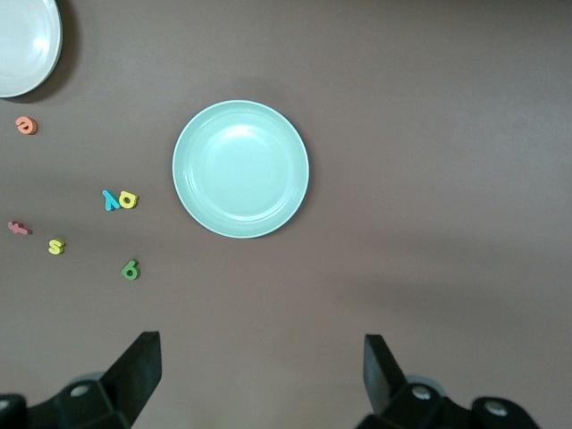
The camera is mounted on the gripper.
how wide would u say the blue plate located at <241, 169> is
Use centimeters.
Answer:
19.9 cm.
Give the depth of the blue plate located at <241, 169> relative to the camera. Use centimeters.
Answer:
51.8 cm.
